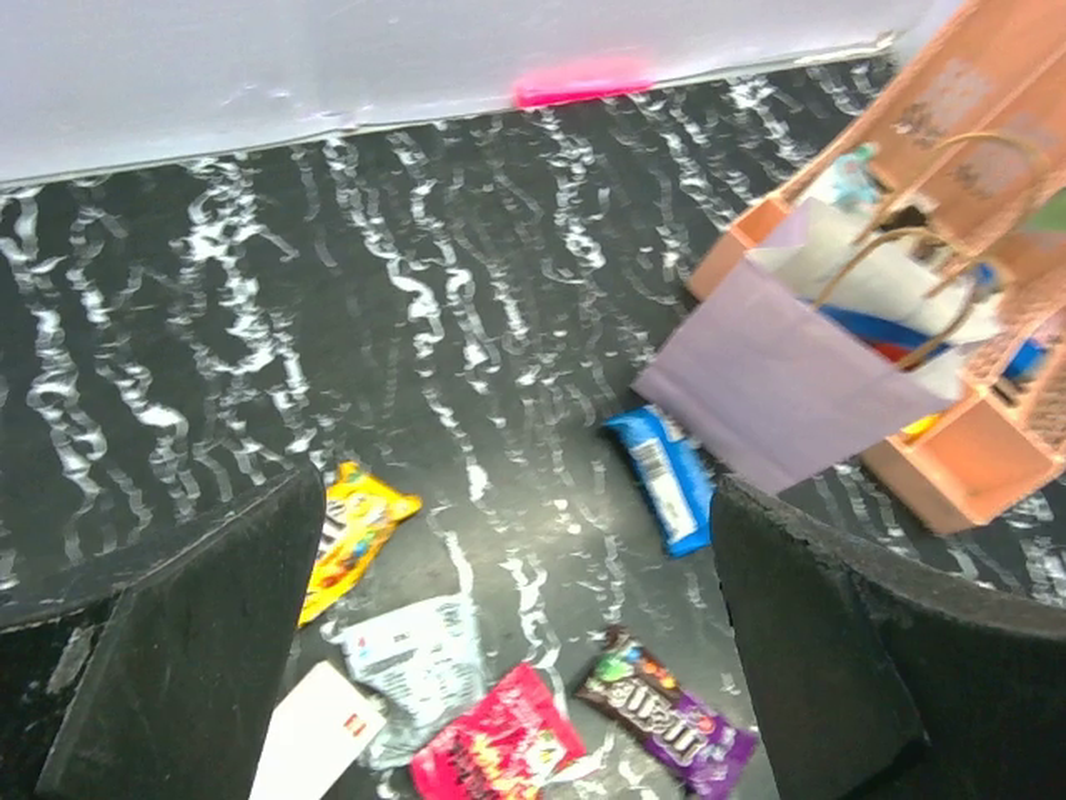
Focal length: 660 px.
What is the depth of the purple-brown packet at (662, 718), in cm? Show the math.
Actual size ≈ 4.7 cm
Edges: (642, 744), (685, 691)
Size in the image = √((685 - 642)² + (744 - 691)²) = 68 px
Distance = focal length · actual size / size in the image = 660 · 4.7 / 68 = 45.6 cm
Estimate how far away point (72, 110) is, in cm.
51.0
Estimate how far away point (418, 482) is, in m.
0.50
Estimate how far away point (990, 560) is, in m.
0.58
